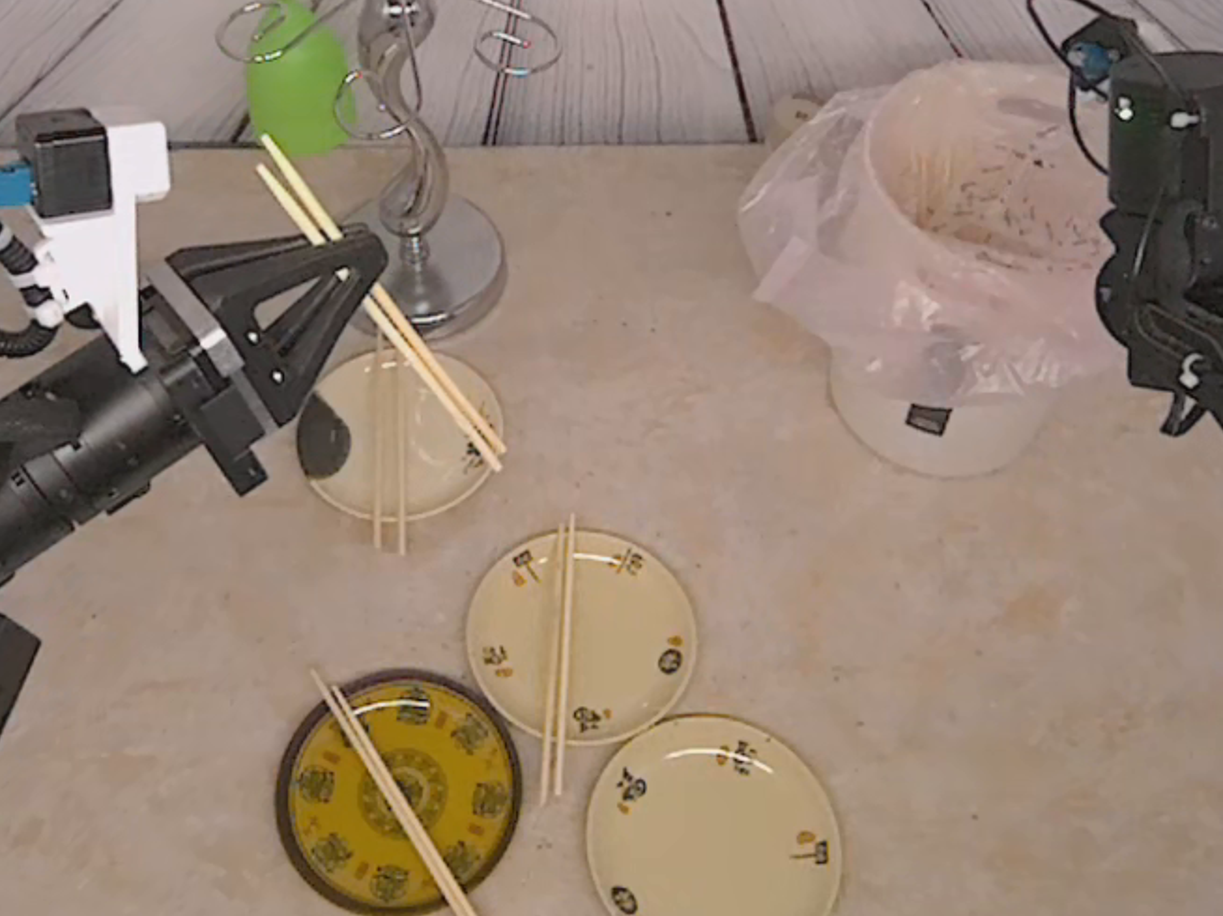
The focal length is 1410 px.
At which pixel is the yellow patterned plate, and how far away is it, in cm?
(451, 763), 88.6 cm
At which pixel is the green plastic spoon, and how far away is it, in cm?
(300, 60), 103.6 cm
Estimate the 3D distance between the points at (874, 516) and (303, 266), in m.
0.610
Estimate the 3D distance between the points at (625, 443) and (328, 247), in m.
0.542
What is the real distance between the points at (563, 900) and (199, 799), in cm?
23.3
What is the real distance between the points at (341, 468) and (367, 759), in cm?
22.4
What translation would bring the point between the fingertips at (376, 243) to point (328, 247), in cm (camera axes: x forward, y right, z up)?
-1.7, -1.7, -0.2
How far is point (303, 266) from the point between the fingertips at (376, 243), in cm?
3.5
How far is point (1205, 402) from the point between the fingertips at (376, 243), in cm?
32.8
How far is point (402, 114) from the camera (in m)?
1.019
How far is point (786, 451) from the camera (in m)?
1.042
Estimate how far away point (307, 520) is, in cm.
100.0
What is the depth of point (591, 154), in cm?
125.8
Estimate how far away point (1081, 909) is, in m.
0.833
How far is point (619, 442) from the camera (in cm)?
104.8
